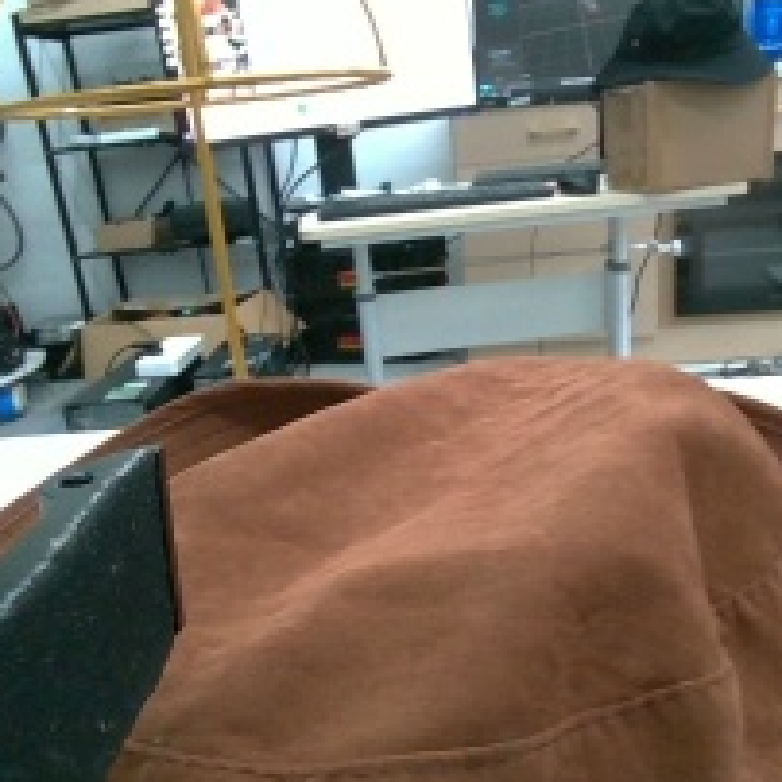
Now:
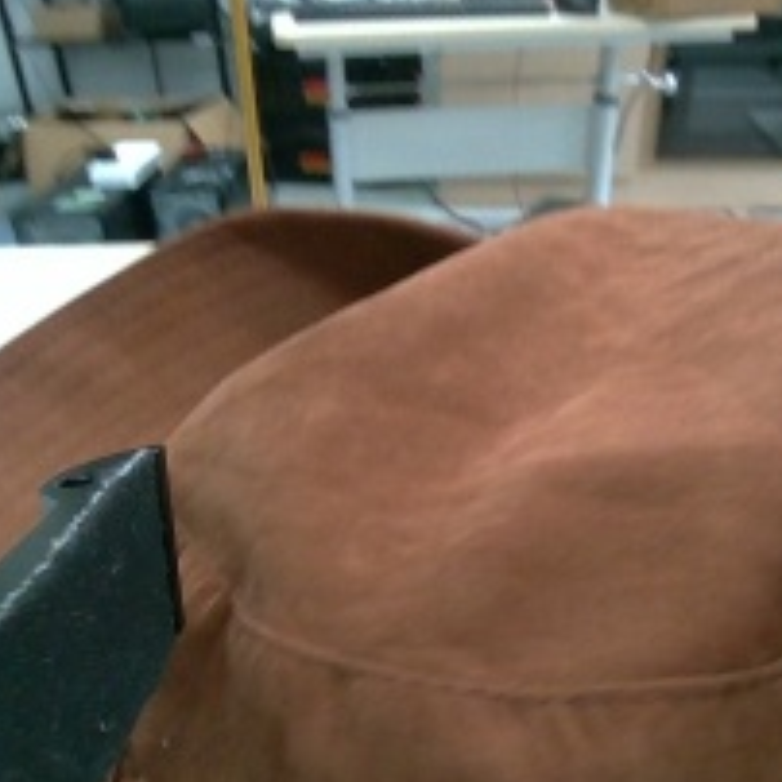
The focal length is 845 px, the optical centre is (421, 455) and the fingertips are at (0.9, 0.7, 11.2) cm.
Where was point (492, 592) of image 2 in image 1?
[272, 684]
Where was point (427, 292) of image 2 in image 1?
[287, 438]
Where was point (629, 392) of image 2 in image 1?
[446, 513]
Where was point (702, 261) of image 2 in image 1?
[554, 399]
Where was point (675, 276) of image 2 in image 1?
[531, 414]
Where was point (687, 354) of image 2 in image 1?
[509, 477]
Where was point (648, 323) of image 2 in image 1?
[492, 455]
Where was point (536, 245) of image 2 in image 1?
[409, 395]
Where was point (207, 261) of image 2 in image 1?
[179, 431]
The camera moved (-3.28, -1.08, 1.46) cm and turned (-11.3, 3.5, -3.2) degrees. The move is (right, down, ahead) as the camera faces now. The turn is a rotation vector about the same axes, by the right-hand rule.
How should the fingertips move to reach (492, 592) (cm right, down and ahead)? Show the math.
Same point in image 1: (272, 684)
Lens distortion: small
With the camera's turn undone = (272, 684) rotated by (11.3, -3.5, 3.2) degrees = (216, 504)
Shift in x = 216 - 492 = -276 px
Pixels from centre = 216 - 421 = -205 px
Depth = (focal length · move right - pixels from centre · move ahead) / shift = (845 · (-3.28) - (-205) · 1.46) / (-276) = (-2771.6 - (-299.3)) / (-276) = -2472.3 / (-276) = 9.0 cm
Right of the camera = (x - centre x) · depth / focal length = (492 - 421) · 9.0 / 845 = 0.8 cm
Down from the camera = (y - centre y) · depth / focal length = (592 - 455) · 9.0 / 845 = 1.5 cm
From the fingertips = (right, down, depth) - fingertips = (0.8, 1.5, 9.0) - (0.9, 0.7, 11.2) = (-0.1, 0.8, -2.2) cm
If I closed now, would that point be between the fingertips? yes
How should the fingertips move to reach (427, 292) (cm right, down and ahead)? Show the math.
Same point in image 1: (287, 438)
Lens distortion: small
With the camera's turn undone = (287, 438) rotated by (11.3, -3.5, 3.2) degrees = (235, 258)
Shift in x = 235 - 427 = -192 px
Pixels from centre = 235 - 421 = -186 px
Depth = (focal length · move right - pixels from centre · move ahead) / shift = (845 · (-3.28) - (-186) · 1.46) / (-192) = (-2771.6 - (-271.56)) / (-192) = -2500.04 / (-192) = 13.0 cm
Right of the camera = (x - centre x) · depth / focal length = (427 - 421) · 13.0 / 845 = 0.1 cm
Down from the camera = (y - centre y) · depth / focal length = (292 - 455) · 13.0 / 845 = -2.5 cm
From the fingertips = (right, down, depth) - fingertips = (0.1, -2.5, 13.0) - (0.9, 0.7, 11.2) = (-0.8, -3.2, 1.8) cm
If I closed now, would that point be between the fingertips? no
